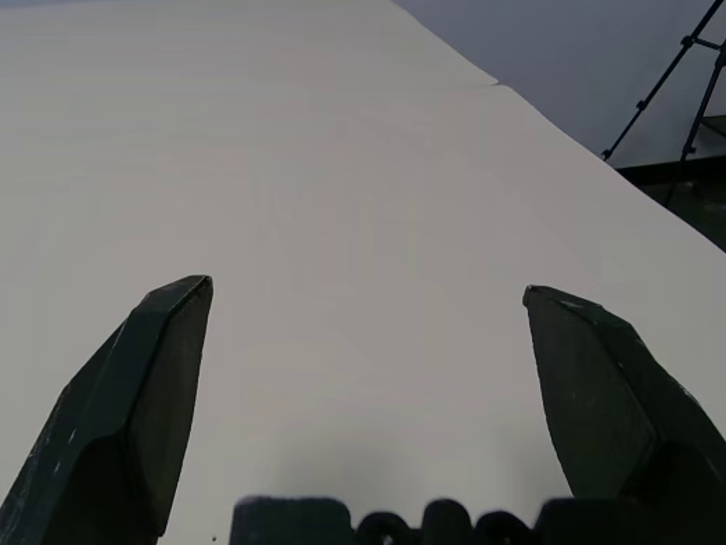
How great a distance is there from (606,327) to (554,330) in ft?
0.045

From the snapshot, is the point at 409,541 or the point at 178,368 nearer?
the point at 409,541

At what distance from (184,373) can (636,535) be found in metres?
0.071

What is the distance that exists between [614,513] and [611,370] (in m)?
0.030

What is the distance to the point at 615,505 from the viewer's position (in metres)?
0.066

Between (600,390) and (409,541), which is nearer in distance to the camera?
(409,541)

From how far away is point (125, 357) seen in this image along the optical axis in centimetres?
8.0

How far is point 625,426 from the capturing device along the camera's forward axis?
8.5 centimetres

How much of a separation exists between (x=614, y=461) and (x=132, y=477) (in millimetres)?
72

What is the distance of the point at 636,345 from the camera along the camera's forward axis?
94 millimetres

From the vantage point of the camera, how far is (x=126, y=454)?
0.229 feet

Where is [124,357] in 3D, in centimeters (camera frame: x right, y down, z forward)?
(-3.6, 1.3, 8.0)

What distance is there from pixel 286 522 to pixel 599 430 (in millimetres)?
57

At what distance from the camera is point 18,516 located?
0.058 m

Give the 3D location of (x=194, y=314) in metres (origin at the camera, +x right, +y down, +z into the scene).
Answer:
(-0.032, 0.008, 0.101)

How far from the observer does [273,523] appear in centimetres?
6.0

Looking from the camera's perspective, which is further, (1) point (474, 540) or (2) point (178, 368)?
(2) point (178, 368)

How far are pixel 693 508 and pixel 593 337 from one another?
0.097 ft

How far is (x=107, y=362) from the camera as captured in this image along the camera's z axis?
0.079 m

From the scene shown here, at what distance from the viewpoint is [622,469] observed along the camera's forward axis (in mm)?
85

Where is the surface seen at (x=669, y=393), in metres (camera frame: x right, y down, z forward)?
(0.045, 0.018, 0.084)
